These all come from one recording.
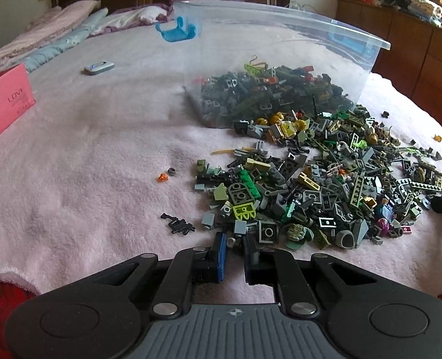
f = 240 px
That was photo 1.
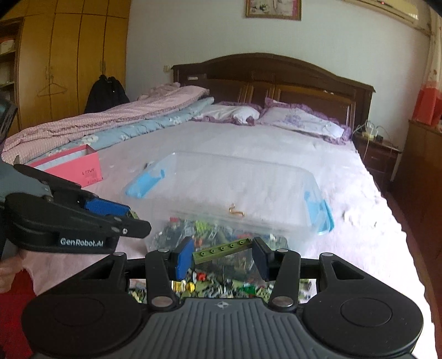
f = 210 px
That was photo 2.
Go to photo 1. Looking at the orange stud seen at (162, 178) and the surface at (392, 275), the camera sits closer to the surface at (392, 275).
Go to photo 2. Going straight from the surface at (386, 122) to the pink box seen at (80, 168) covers 223.6 centimeters.
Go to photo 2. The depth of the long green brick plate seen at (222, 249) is 14.3 centimeters.
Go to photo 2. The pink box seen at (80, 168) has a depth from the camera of 50.2 centimeters.
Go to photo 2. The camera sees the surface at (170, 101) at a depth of 146.4 centimeters.
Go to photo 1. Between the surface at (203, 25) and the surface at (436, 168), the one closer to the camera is the surface at (203, 25).
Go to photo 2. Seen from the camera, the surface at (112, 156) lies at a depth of 79.1 centimeters.
